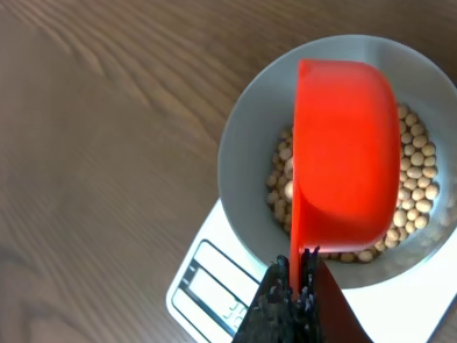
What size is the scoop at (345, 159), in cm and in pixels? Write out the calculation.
Actual size ≈ 5.5 cm
Endpoints: (343, 250), (349, 62)
Size in pixels = √((349 − 343)² + (250 − 62)²) = 188 px
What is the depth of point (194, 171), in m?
0.30
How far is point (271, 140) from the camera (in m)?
0.22
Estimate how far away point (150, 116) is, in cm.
33.2
